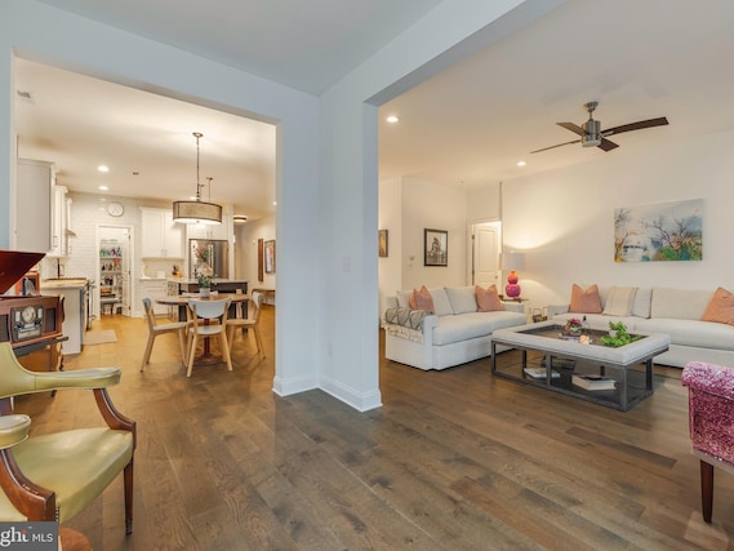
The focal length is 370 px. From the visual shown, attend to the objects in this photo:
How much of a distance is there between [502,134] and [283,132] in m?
2.71

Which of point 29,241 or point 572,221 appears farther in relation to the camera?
point 572,221

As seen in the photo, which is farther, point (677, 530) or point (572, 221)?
point (572, 221)

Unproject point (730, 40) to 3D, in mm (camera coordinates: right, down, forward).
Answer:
(2613, -1684, 2514)

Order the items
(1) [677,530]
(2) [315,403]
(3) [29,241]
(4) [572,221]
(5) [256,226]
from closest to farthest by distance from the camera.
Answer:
(1) [677,530], (2) [315,403], (3) [29,241], (4) [572,221], (5) [256,226]

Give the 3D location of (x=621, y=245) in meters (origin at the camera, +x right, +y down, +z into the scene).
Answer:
(3.73, -0.43, 5.20)

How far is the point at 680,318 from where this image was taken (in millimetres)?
4448

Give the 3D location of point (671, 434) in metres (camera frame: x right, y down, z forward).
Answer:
(2.09, 1.09, 2.41)

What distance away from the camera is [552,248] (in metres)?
6.07

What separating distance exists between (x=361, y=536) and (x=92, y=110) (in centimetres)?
451

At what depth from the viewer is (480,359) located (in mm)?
4509

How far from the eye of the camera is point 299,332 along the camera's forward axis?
3353 millimetres

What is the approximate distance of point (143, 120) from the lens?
13.3 feet

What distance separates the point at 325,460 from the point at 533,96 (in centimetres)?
354

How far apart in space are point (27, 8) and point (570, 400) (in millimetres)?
4642

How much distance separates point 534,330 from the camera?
3994 millimetres

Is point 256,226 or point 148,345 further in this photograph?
point 256,226

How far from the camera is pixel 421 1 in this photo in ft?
7.10

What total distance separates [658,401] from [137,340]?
6.60 meters

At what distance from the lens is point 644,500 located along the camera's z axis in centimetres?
174

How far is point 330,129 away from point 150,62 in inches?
53.7

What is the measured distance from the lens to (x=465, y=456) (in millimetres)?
2199

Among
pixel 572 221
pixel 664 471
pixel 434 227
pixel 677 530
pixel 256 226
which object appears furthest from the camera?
pixel 256 226
